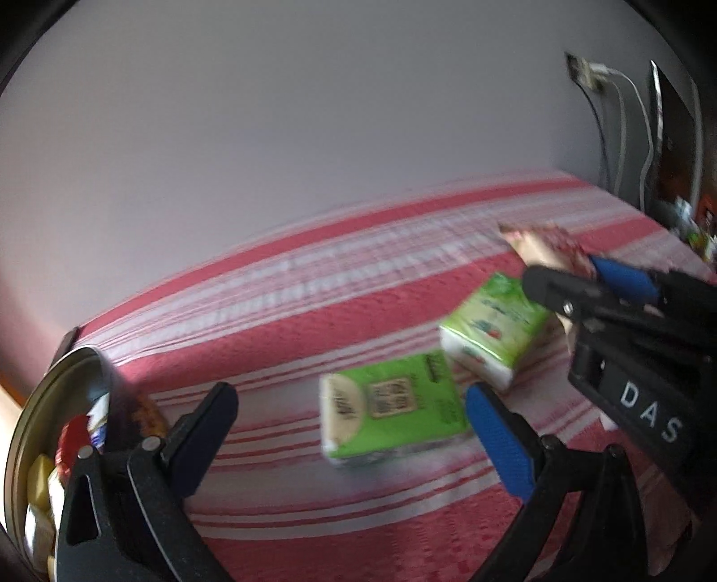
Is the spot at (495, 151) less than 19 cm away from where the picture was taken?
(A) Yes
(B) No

B

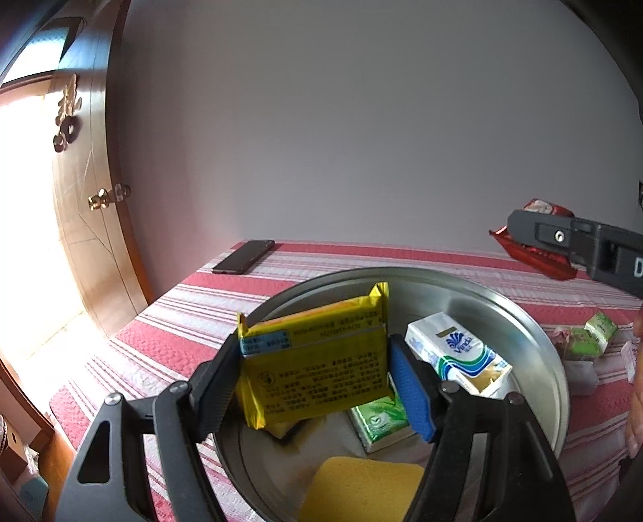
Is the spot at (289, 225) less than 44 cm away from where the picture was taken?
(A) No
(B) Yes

A

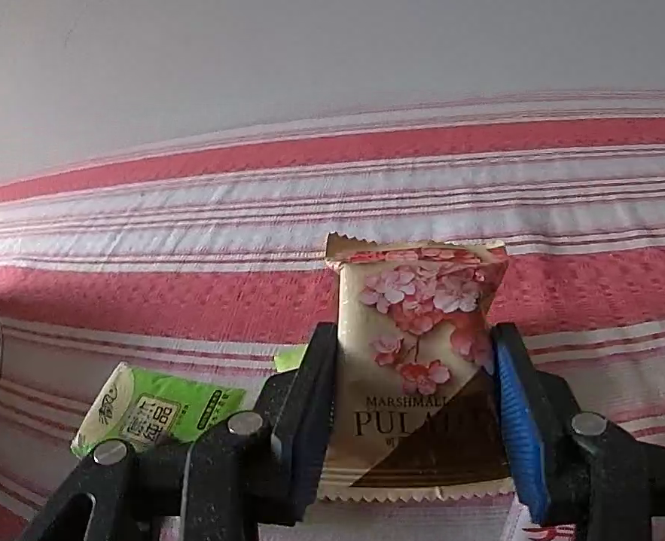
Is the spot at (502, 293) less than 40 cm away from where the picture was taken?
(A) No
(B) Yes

B

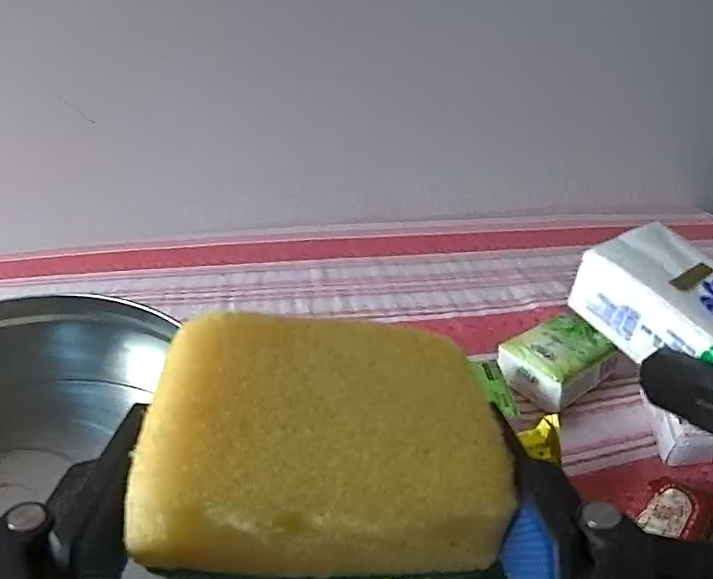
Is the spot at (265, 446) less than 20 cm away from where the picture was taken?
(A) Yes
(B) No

A

